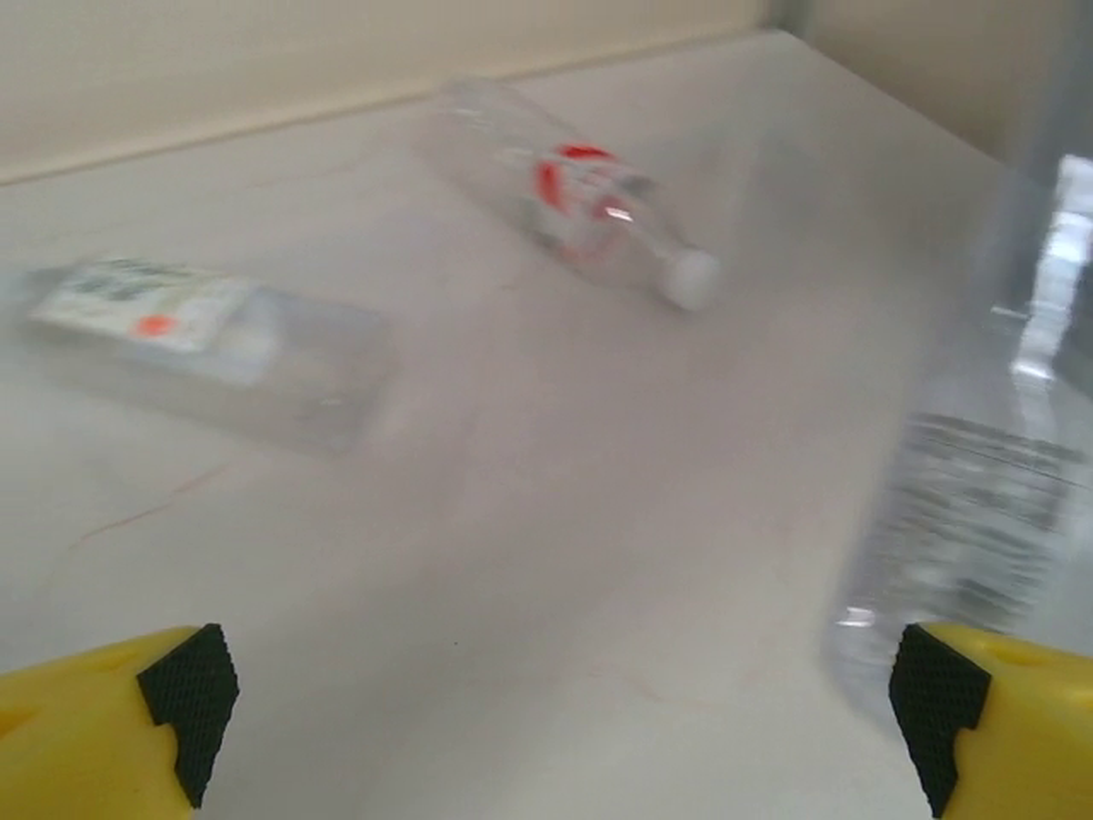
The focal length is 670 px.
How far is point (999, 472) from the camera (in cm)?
35.3
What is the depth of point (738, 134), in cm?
55.0
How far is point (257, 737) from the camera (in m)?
0.247
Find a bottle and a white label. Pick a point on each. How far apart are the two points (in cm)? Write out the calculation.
Bottle: at (518, 161), depth: about 40.8 cm
White label: at (134, 299), depth: about 31.1 cm
Offset across the image: about 20.2 cm
Depth offset = 40.8 - 31.1 = 9.7 cm
Straight-line distance = sqrt(offset across the image^2 + depth offset^2) = sqrt(20.2^2 + 9.7^2) = 22.4 cm
